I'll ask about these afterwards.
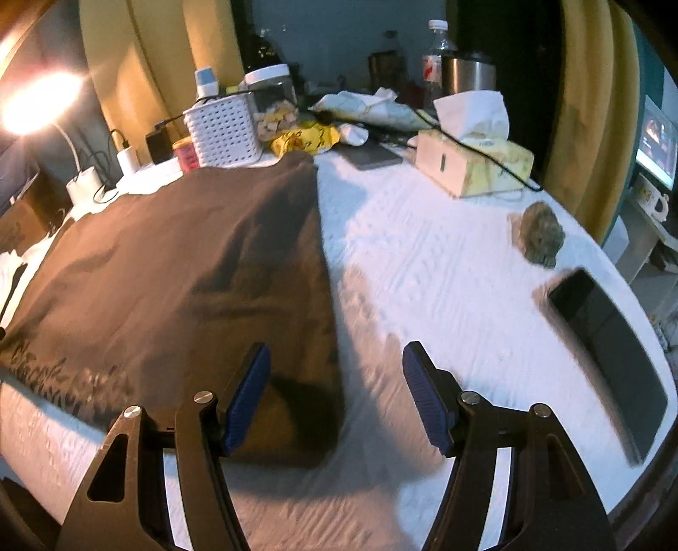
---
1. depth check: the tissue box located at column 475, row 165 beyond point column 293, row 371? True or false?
true
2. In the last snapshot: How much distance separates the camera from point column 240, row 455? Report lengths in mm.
Approximately 99 millimeters.
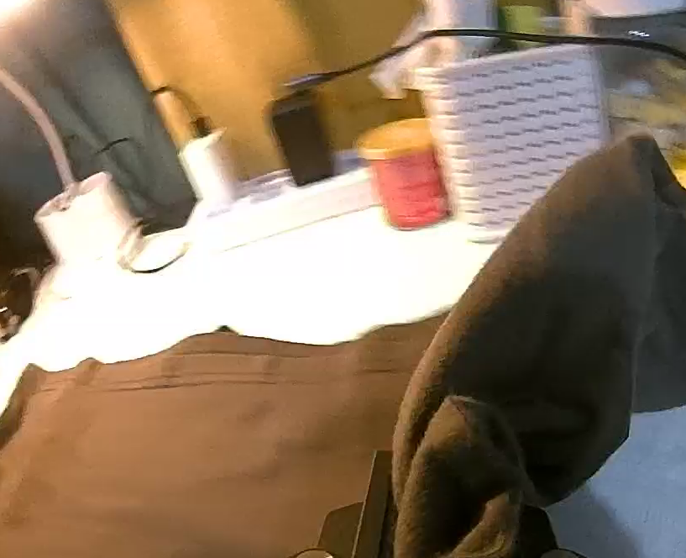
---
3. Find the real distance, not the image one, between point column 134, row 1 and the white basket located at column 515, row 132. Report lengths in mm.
Roughly 315 millimeters in a straight line.
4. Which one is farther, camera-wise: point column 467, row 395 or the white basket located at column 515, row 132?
I think the white basket located at column 515, row 132.
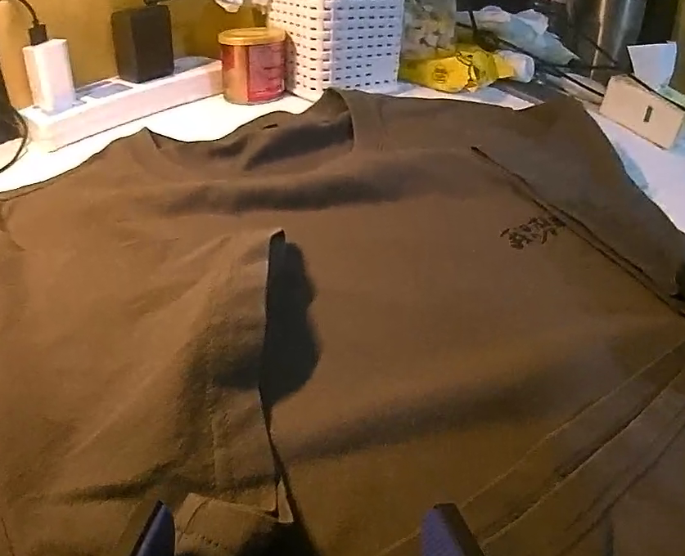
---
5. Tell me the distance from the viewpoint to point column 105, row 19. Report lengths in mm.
Point column 105, row 19 sits about 366 millimeters away.
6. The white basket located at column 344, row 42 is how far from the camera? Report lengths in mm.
That's 394 millimeters.
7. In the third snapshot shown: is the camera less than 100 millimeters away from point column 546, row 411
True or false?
false
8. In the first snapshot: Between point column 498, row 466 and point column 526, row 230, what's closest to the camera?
point column 498, row 466
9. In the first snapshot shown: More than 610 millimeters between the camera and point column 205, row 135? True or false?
false
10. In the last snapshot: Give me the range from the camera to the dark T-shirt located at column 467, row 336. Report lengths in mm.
209 millimeters or so.
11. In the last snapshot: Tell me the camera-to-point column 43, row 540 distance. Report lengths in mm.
Point column 43, row 540 sits about 113 millimeters away.
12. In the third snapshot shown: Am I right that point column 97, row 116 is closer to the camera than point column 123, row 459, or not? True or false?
false
